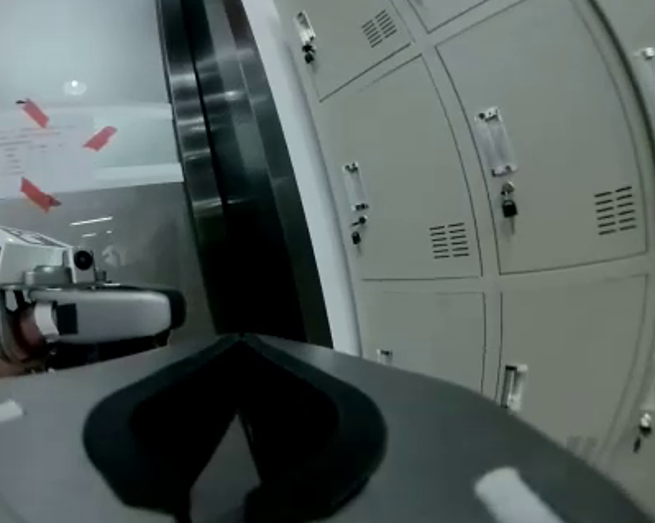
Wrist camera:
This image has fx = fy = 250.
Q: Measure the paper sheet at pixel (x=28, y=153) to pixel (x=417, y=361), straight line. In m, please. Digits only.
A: 1.002
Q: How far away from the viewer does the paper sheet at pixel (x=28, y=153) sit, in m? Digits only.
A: 0.244
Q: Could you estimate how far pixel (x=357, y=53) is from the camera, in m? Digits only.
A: 0.450
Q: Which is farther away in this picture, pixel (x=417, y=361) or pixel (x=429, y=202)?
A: pixel (x=417, y=361)
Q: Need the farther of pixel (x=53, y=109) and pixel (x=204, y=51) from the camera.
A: pixel (x=204, y=51)
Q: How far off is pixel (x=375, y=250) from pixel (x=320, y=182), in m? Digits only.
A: 0.210
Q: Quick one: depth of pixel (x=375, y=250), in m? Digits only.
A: 0.584
